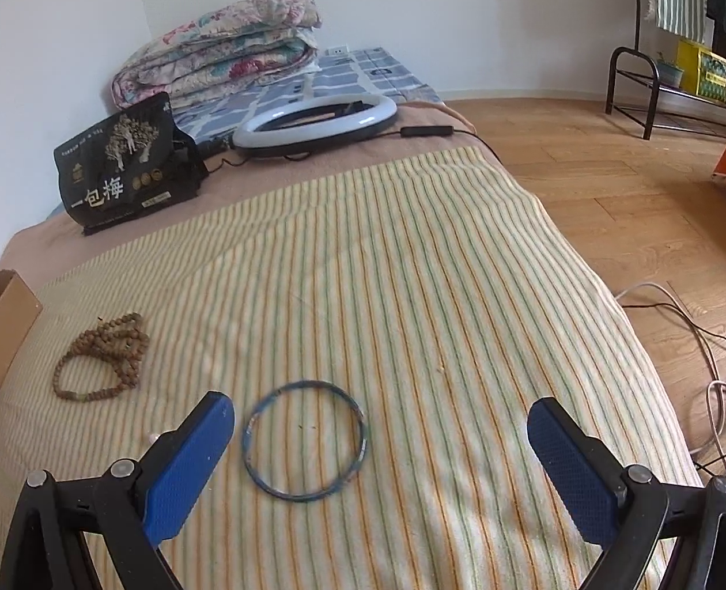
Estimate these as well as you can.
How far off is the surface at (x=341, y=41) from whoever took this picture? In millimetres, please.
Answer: 1271 mm
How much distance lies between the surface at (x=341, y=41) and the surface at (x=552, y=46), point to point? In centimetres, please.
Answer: 104.1 cm
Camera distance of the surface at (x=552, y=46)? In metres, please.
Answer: 1.252 m
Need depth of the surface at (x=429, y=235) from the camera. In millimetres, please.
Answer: 270 mm
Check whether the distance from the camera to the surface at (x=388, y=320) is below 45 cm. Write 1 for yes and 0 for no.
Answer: 1
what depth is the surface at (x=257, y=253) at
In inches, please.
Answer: 11.6 in
